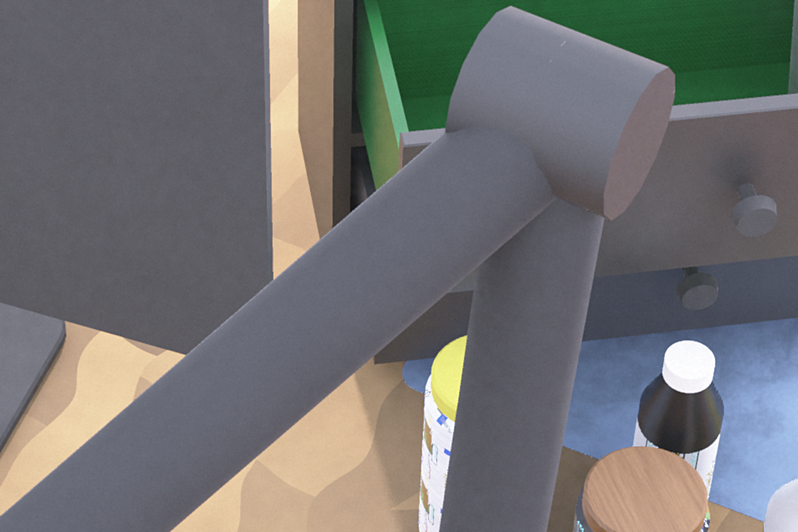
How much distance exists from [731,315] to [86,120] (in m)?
0.496

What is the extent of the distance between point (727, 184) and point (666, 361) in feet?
0.366

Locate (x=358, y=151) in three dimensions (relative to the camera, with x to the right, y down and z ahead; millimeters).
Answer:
(-27, -75, 1661)

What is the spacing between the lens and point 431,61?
161.5cm

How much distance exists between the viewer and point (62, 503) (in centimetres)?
106.1

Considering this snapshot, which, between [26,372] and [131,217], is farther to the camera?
[26,372]

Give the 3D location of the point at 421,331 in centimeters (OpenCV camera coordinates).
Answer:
(1.4, 4.3, 165.7)

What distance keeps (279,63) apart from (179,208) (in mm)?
453

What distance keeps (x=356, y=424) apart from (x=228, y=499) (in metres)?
0.103

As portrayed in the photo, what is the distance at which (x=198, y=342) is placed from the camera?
1.537 m

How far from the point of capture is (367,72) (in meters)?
1.563

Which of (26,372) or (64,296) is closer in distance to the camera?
(64,296)

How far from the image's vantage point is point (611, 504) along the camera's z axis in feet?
4.852

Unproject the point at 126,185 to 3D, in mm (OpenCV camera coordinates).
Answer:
(-157, -46, 1456)

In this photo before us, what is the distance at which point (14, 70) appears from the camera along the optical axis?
1.418 metres

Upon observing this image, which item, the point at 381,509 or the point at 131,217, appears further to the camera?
the point at 381,509

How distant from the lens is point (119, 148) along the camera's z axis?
1.435 meters

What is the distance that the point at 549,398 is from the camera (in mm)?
1157

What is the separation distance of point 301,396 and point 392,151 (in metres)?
0.442

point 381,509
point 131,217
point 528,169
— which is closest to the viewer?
point 528,169

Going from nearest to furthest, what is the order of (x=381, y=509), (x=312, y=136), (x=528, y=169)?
1. (x=528, y=169)
2. (x=381, y=509)
3. (x=312, y=136)

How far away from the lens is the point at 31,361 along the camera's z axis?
1.673 metres

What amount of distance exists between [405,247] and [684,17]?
0.618 metres
